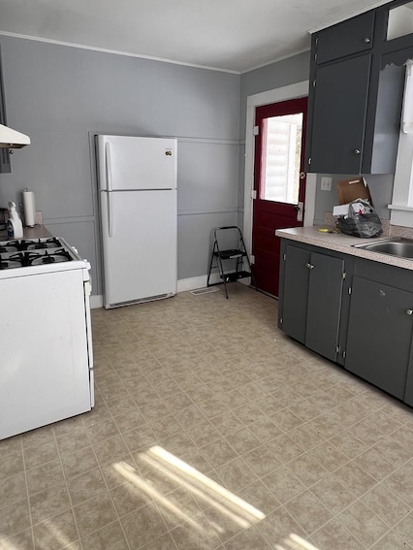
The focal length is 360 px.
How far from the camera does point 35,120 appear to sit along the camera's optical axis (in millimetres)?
3146

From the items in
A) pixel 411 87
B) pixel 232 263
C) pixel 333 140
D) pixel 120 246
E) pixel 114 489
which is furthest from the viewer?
pixel 232 263

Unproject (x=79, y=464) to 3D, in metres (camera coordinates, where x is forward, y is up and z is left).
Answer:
(1.95, -0.92, 0.63)

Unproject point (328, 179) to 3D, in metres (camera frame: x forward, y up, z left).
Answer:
(3.15, 0.86, -1.09)

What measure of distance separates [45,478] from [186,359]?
1251 mm

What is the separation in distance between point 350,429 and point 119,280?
2.44 m

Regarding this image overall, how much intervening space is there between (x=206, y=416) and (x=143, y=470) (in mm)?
497

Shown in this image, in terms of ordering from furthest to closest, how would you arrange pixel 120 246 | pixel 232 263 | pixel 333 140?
pixel 232 263
pixel 120 246
pixel 333 140

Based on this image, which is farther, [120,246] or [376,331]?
[120,246]

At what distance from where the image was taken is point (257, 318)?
3618 mm

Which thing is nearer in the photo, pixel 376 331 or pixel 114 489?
pixel 114 489

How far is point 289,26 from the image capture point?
2635 mm

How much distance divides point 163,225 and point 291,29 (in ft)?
6.95

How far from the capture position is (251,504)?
1.73 meters

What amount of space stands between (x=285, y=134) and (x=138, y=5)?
1960 millimetres

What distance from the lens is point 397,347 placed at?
226 cm

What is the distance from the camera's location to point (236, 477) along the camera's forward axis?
186 centimetres

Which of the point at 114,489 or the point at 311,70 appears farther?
the point at 311,70

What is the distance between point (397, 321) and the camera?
7.28 feet

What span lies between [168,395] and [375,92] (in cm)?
247

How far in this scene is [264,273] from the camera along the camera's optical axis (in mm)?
4283

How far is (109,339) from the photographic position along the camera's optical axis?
3.18 m

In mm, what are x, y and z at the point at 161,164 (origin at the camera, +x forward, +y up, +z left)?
(3561, 1128, 448)
